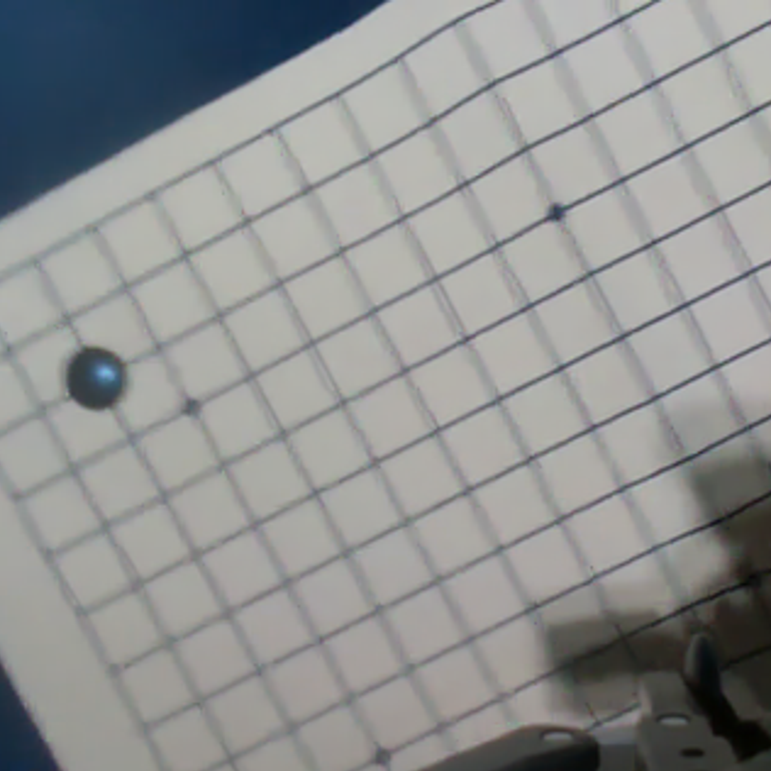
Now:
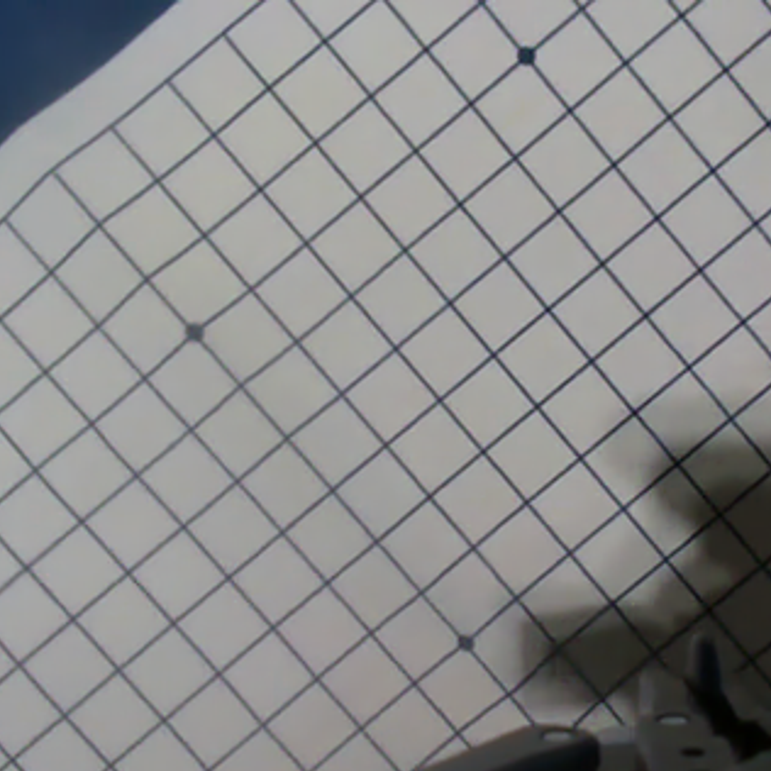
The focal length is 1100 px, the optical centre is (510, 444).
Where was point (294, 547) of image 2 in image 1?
[598, 445]
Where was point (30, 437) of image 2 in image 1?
[374, 279]
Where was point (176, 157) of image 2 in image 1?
[580, 33]
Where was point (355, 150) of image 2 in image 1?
[757, 64]
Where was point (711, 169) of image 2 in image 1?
out of view
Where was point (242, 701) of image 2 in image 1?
[512, 580]
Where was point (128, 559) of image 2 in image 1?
[442, 417]
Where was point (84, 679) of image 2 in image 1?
[369, 521]
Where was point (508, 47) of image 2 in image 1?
out of view
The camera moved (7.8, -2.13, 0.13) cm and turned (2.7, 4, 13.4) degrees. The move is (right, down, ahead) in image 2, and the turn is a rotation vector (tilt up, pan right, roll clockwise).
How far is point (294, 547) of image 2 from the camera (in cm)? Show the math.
Same point in image 1: (598, 445)
Lens distortion: small
Without the rotation = (598, 445) rotated by (-2.7, -4, -13.4) degrees = (526, 485)
Shift in x = 526 − 294 = 232 px
Pixels from centre = 526 − 510 = 16 px
Depth = (focal length × move right − pixels from centre × move ahead) / shift = (1100 × 7.8 − 16 × 0.13) / 232 = (8580 − 2.08) / 232 = 8577.92 / 232 = 37.0 cm
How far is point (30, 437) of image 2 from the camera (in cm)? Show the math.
Same point in image 1: (374, 279)
Lens distortion: small
Without the rotation = (374, 279) rotated by (-2.7, -4, -13.4) degrees = (268, 375)
Shift in x = 268 − 30 = 238 px
Pixels from centre = 268 − 510 = -242 px
Depth = (focal length × move right − pixels from centre × move ahead) / shift = (1100 × 7.8 − (-242) × 0.13) / 238 = (8580 − (-31.46)) / 238 = 8611.46 / 238 = 36.2 cm
